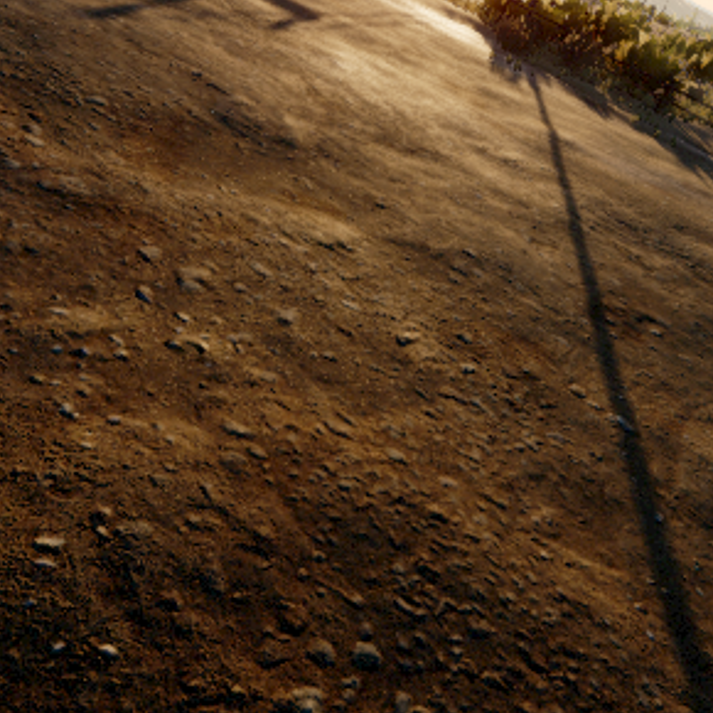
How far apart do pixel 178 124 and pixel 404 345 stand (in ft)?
9.63

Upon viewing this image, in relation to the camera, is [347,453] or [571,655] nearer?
[571,655]

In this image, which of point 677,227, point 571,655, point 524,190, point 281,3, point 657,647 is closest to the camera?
point 571,655

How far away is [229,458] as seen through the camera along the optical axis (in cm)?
347

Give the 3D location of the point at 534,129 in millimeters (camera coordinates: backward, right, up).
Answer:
(-11583, 2631, 3358)

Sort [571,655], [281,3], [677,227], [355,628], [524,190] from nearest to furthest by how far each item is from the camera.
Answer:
[355,628] → [571,655] → [524,190] → [677,227] → [281,3]

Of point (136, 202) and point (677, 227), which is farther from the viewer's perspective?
point (677, 227)

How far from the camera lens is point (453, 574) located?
3.40 m

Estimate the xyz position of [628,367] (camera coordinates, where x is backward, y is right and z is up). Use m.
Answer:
(-6.04, 2.09, -0.08)

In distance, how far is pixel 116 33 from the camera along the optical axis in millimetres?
7471

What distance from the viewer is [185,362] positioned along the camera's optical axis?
395 cm

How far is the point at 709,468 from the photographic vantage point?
5141 millimetres

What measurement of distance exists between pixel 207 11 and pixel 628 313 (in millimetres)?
6386

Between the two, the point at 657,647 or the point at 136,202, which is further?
the point at 136,202

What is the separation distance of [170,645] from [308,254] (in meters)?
3.29

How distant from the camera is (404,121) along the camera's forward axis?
30.0 ft

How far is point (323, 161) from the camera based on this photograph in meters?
7.16

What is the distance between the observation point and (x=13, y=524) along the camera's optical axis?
275 centimetres

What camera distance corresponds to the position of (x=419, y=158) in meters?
8.33

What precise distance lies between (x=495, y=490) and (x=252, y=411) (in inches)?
51.3

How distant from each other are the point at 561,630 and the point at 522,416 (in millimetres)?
1662

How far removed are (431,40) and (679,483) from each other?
12.4 m

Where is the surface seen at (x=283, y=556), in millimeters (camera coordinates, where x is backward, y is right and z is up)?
(-3125, -287, -794)
